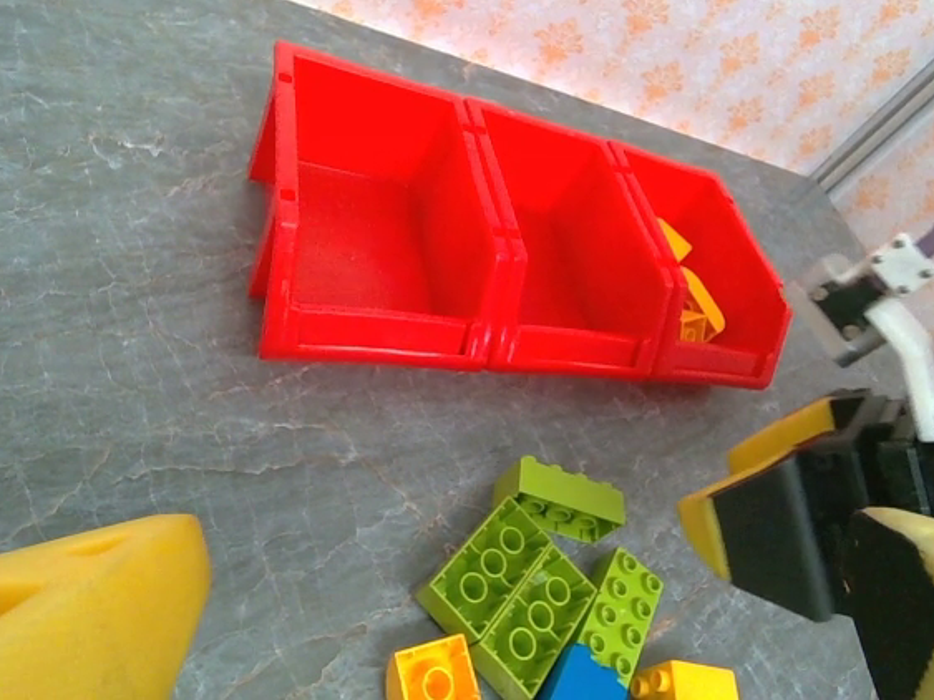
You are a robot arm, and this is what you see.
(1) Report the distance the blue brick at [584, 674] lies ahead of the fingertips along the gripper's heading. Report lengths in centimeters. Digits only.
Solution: 11.4
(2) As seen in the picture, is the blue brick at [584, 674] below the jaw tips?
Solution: yes
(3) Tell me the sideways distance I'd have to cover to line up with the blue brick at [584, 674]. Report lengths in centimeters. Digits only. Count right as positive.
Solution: +2.8
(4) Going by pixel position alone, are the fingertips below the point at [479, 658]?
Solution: no
